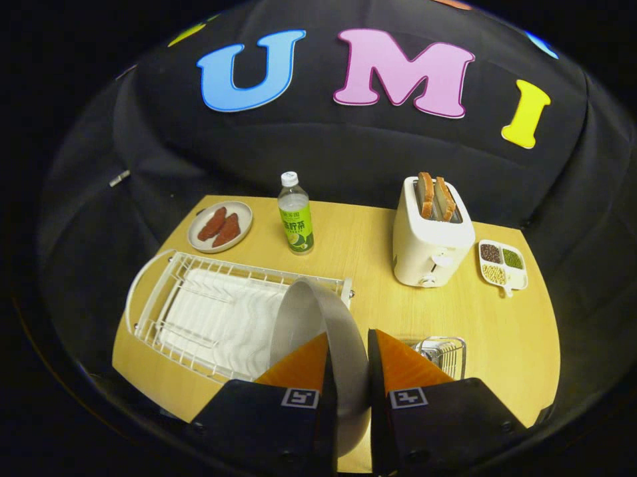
Query: Checking: how far is the green-labelled drink bottle at 296,213 from my camera right now, in centimetres? Number only.
Result: 40.1
Query: what depth is the spot at pixel 316,386 at
(Unit: centimetres) Number only.
Result: 7.4
Query: distance from the wooden table at 365,265 to the green-labelled drink bottle at 296,213, in centimetres? Number only.
Result: 19.4
Query: So how far away from us is the spot at pixel 507,252 in this picture, in centimetres? Number only.
Result: 41.7
Query: is the wooden table at 365,265 behind the white toaster at 428,242 depth-wise
Result: Yes
Query: Looking at this photo, what's the depth of the spot at pixel 267,140, in centimetres? Number only.
Result: 55.6
Query: Depth to the spot at pixel 324,265, please. (Unit: centimetres) Number only.
Result: 46.6
Query: I want to know how far the spot at pixel 500,269 is from the camera. (Unit: centimetres) Number only.
Result: 38.6
